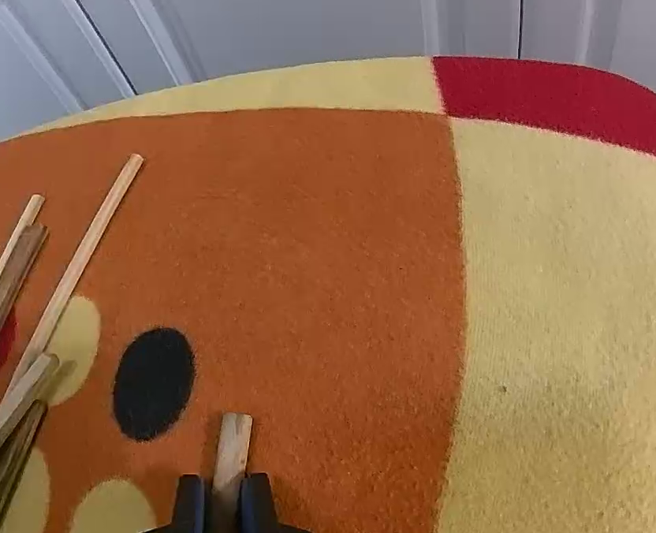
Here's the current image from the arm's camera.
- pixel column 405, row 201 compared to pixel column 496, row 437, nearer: pixel column 496, row 437
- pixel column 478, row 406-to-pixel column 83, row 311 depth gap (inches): 1.4
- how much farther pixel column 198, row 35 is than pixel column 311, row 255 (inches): 12.9
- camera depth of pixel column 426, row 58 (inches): 8.0
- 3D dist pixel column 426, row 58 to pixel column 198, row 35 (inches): 14.4
